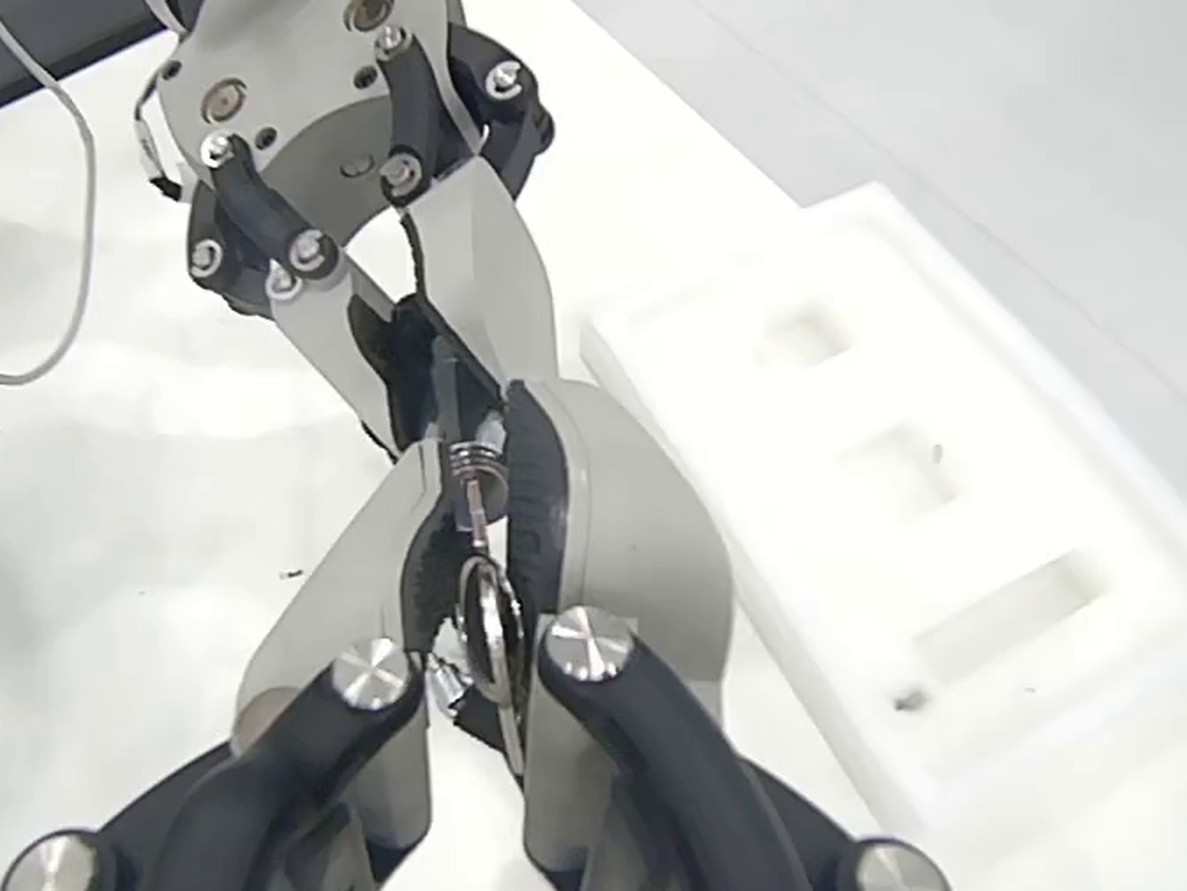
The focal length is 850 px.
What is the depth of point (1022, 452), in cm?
42.1
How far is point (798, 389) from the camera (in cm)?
45.1
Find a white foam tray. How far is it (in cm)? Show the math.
Pixel: (965, 570)
Endpoints: (774, 241), (1085, 731)
Apparent size = sqrt((1085 - 774)^2 + (731 - 241)^2) = 580 px
True size ≈ 29.5 cm
Distance = focal length * true size / apparent size = 850 * 29.5 / 580 = 43.2 cm
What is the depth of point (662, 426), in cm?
43.7
